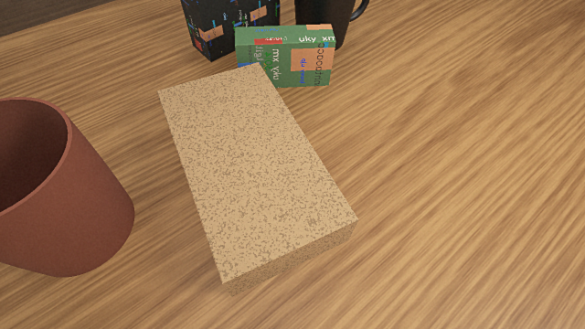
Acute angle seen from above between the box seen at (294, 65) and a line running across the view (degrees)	6
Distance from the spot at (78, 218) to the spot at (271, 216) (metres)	0.130
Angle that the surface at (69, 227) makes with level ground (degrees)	88
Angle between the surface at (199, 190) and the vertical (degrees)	90
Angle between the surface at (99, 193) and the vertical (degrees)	2
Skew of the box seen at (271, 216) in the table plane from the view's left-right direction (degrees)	64
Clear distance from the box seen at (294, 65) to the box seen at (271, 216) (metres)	0.009
